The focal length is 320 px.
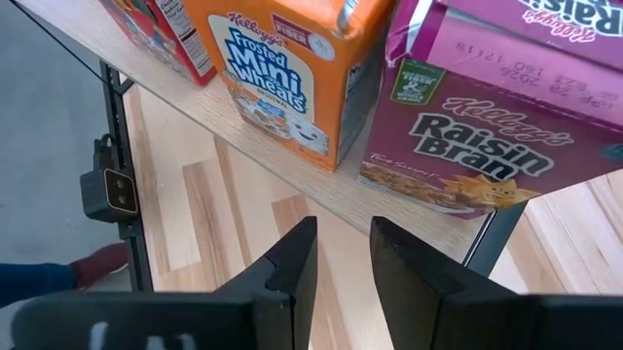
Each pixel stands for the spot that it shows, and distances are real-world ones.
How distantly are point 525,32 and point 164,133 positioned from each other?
1.228 feet

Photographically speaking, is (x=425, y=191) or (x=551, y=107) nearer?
(x=551, y=107)

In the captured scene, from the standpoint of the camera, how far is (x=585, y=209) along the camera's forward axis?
0.338 m

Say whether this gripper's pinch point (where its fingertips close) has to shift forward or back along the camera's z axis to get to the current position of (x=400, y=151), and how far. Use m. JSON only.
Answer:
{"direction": "forward", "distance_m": 0.023}

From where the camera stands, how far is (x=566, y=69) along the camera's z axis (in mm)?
75

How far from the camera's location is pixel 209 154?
1.191 feet

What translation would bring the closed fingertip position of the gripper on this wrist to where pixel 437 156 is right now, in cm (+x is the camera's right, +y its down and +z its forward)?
(3.7, -2.7, 1.5)

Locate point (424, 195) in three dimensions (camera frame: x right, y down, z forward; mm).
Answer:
(59, 10, 172)

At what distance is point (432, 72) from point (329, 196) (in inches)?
4.82

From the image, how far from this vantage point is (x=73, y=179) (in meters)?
1.183

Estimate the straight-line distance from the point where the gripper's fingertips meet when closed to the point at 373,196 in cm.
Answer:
9.2

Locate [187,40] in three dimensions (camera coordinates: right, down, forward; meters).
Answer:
(-0.075, -0.080, 0.184)

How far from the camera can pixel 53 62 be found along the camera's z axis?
4.349 ft

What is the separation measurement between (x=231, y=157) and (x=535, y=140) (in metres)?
0.313

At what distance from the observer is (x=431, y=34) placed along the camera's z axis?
0.261 feet

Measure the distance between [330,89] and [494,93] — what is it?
0.172 ft

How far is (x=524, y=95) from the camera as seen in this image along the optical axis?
0.079 m

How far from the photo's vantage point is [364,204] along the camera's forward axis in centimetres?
19.6

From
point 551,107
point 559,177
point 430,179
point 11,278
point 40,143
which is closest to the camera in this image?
point 551,107

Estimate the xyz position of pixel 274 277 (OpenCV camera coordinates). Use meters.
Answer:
(-0.008, 0.021, 0.064)

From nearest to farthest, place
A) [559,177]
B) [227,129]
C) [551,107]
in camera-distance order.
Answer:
[551,107]
[559,177]
[227,129]

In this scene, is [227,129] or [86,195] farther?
[86,195]

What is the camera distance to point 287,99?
13.9 cm

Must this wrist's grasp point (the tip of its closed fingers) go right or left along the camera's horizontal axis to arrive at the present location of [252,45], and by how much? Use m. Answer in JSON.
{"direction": "left", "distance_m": 0.034}

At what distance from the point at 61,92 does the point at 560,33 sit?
5.455 ft

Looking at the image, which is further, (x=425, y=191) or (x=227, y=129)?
(x=227, y=129)

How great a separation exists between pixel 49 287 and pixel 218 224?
0.918m
